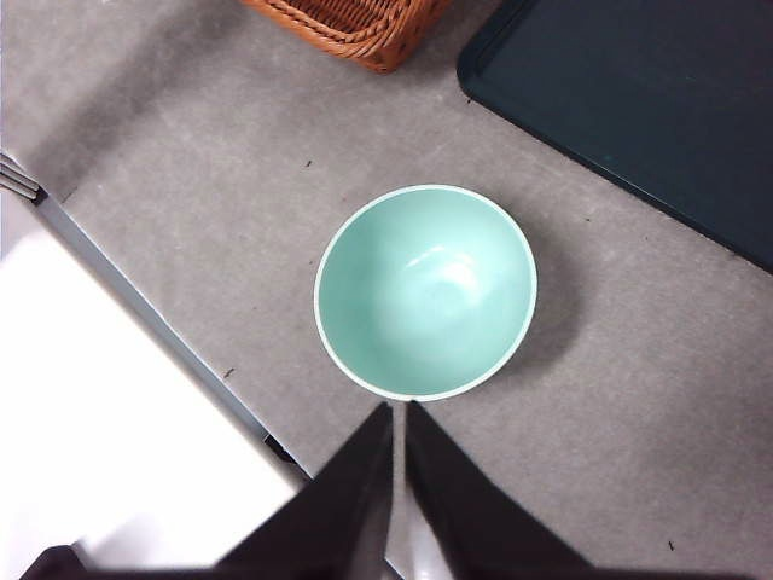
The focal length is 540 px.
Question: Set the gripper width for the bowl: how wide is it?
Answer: 12.5cm

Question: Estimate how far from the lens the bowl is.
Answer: 34.4cm

